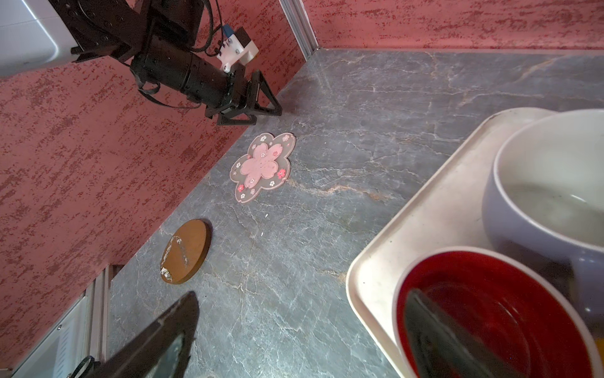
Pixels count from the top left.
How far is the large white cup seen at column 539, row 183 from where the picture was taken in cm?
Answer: Somewhere near 18.4cm.
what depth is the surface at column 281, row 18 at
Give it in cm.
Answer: That's 52.5cm.
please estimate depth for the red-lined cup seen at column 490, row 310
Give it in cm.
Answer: About 16.1cm from the camera.
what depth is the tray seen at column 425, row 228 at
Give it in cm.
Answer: Its depth is about 22.2cm.
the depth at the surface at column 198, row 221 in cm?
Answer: About 40.3cm from the camera.
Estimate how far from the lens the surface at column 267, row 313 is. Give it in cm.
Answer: Around 26.0cm.
